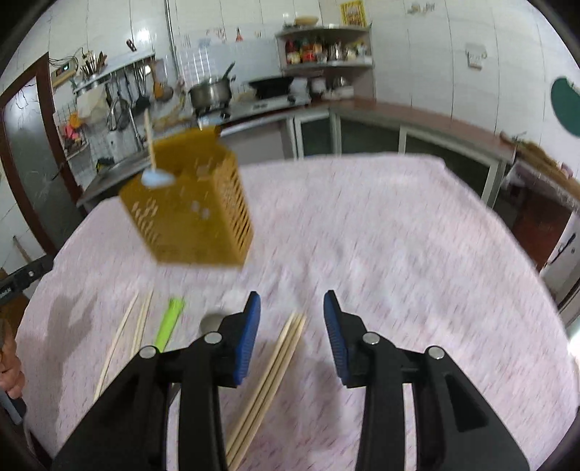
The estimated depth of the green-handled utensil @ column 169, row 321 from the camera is 22 cm.
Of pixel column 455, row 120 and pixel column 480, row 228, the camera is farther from pixel column 455, row 120.
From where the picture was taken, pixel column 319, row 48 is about 125 cm away.
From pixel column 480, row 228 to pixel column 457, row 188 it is 13 cm.
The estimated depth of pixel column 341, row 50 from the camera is 120 cm.
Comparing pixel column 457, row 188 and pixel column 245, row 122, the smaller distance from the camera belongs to pixel column 457, row 188.
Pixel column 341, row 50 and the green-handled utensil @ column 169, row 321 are 188 cm apart.
